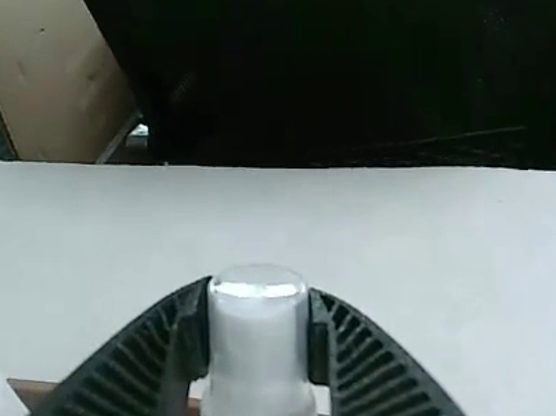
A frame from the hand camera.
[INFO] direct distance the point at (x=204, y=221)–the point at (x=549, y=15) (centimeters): 33.1
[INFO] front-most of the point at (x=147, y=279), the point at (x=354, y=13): point at (x=147, y=279)
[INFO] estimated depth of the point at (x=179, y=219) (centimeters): 41.2
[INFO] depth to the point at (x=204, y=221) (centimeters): 40.6
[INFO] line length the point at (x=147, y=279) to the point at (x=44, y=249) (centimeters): 8.2
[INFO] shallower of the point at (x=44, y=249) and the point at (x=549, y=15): point at (x=44, y=249)
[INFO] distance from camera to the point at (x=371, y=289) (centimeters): 33.4
